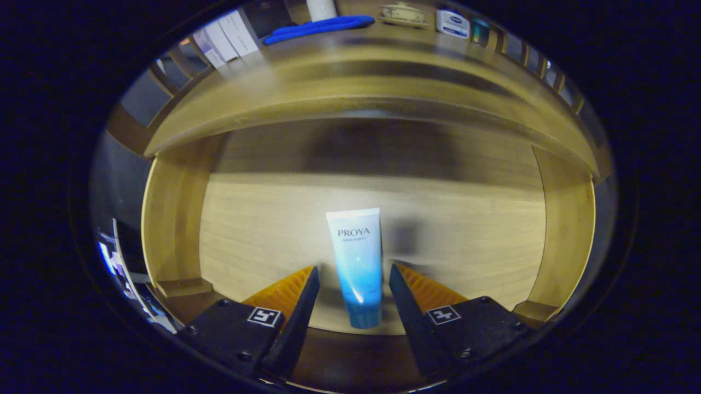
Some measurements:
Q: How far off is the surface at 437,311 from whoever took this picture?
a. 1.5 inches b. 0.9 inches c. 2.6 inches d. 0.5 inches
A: c
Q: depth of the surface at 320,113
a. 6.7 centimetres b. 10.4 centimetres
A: a
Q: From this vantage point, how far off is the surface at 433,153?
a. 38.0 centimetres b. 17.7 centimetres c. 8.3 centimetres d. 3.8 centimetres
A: b
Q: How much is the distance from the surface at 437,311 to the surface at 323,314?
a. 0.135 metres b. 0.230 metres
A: a
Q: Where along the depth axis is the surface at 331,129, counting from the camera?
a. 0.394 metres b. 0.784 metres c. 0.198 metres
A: c
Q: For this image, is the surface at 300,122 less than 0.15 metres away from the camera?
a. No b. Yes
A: a
